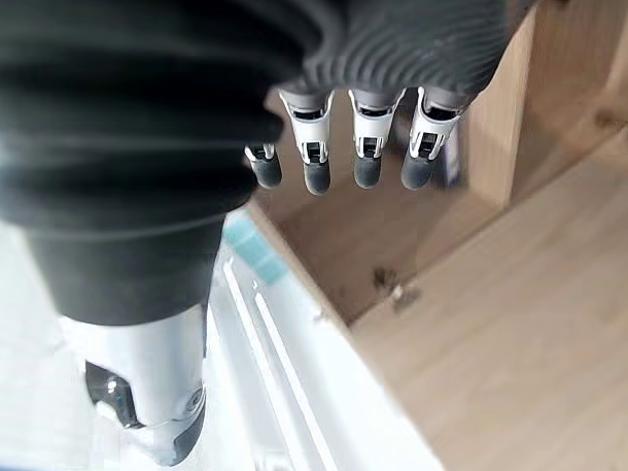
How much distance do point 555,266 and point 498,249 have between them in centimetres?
9.0

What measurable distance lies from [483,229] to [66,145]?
0.670 m

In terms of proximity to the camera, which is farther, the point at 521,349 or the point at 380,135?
the point at 521,349

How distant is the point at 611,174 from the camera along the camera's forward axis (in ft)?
2.032

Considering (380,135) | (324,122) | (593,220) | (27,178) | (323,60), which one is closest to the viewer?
(27,178)

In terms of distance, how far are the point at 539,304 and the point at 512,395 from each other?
0.156 meters

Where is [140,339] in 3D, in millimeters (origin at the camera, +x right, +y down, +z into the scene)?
(-35, 21, 65)

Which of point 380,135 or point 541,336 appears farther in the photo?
point 541,336

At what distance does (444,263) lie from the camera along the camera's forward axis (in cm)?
60.3

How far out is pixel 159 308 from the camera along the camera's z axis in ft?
0.207

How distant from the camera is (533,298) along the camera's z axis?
55.8 cm

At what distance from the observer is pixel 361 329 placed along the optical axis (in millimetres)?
581

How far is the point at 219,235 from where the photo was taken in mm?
73

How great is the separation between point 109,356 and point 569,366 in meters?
0.654

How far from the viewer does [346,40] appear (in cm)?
6.5

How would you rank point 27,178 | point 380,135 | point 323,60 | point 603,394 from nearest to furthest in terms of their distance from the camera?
point 27,178 < point 323,60 < point 380,135 < point 603,394

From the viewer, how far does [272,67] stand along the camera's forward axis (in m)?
0.056

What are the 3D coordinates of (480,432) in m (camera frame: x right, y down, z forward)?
(0.255, 0.302, 0.497)

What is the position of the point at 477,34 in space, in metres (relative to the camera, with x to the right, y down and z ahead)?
(0.035, -0.044, 0.075)

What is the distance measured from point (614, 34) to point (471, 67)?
0.839m

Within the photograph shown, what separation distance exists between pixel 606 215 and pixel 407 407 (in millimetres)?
483

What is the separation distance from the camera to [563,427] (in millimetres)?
483

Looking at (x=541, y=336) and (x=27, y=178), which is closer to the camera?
(x=27, y=178)
